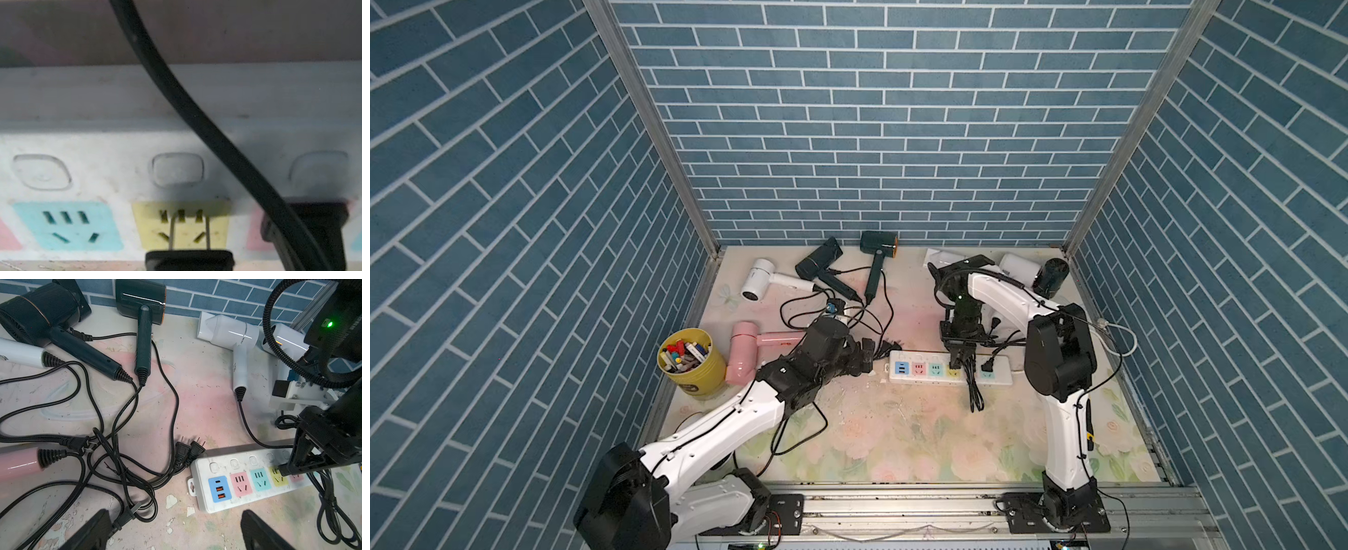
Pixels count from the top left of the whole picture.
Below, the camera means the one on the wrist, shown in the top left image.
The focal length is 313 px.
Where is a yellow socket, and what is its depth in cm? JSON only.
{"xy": [147, 231], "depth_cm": 10.9}
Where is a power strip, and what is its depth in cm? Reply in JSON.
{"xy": [70, 130], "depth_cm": 8.2}
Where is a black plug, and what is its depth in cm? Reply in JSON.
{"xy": [188, 269], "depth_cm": 8.9}
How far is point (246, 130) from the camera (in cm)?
8.1
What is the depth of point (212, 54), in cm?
10.3
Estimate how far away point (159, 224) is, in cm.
10.6
